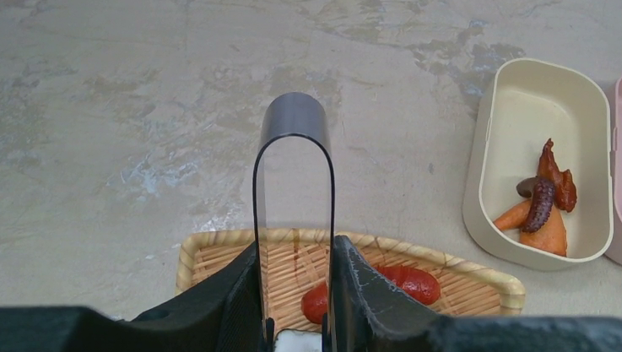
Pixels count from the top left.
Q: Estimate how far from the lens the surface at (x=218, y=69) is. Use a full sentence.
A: From the lens, the surface at (x=218, y=69) is about 37.8 centimetres away.
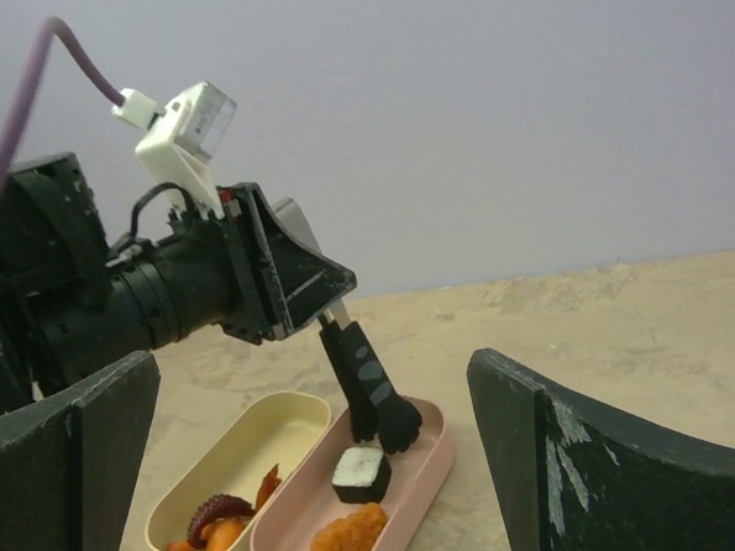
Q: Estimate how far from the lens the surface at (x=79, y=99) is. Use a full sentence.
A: From the lens, the surface at (x=79, y=99) is about 69.7 centimetres away.
